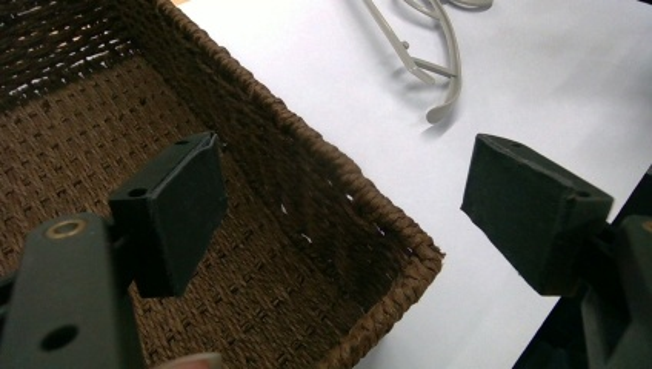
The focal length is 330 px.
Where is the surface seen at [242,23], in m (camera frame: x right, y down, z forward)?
(-0.100, -0.192, 0.397)

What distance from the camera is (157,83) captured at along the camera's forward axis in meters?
0.329

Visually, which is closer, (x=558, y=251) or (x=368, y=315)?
(x=558, y=251)

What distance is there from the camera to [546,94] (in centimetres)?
33.8

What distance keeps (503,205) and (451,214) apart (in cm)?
17.0

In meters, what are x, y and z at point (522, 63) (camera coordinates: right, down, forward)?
(0.217, -0.134, 0.367)

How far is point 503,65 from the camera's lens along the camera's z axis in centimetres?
36.4

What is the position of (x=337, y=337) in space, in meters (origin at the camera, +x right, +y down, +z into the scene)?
(0.007, 0.094, 0.204)

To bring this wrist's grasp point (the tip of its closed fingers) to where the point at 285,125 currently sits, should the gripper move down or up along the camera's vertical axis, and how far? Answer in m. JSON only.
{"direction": "up", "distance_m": 0.022}

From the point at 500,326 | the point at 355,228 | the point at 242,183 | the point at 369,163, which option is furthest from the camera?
the point at 369,163

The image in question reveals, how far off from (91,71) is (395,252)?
36.7cm

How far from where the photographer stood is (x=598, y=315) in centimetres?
7.1

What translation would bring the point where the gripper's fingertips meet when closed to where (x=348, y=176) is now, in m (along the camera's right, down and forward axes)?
(0.004, 0.001, 0.022)

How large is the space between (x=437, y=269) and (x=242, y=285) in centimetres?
14.8

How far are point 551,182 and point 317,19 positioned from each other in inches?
15.46

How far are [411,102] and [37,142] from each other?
13.30 inches

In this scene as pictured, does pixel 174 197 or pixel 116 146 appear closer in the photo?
pixel 174 197

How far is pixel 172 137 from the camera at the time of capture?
29.2cm

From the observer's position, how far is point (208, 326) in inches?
8.04

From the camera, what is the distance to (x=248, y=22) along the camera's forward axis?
39.9 centimetres

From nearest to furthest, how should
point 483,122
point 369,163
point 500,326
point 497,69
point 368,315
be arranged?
point 368,315, point 500,326, point 369,163, point 483,122, point 497,69

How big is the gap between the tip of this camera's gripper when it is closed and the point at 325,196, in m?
0.050

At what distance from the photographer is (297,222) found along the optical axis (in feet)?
0.738

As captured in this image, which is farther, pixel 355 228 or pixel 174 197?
pixel 355 228

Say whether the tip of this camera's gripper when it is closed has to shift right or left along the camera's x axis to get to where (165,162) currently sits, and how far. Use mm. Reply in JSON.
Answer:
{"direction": "left", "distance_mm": 45}

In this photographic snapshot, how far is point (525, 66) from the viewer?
36.3 cm

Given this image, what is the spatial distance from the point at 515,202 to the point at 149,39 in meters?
0.307
